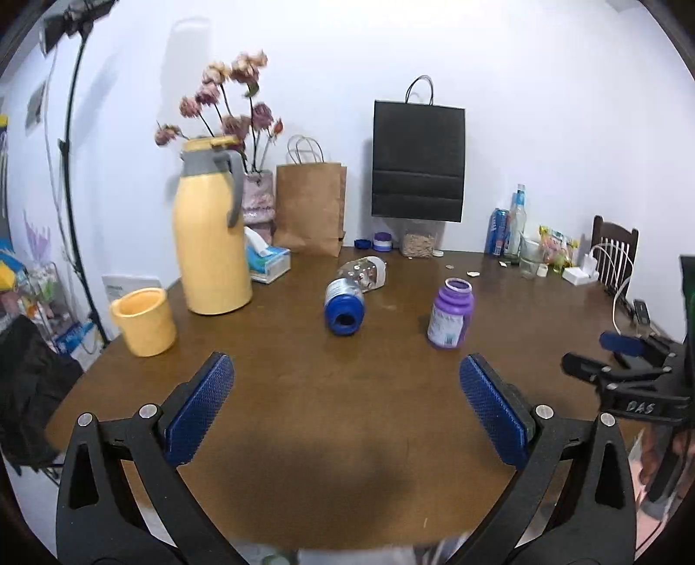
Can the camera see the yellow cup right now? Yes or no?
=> Yes
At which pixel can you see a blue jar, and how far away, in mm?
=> (344, 305), 388 millimetres
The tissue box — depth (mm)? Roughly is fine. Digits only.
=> 554
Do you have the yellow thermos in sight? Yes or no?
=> Yes
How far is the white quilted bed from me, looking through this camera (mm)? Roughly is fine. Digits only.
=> White quilted bed not visible
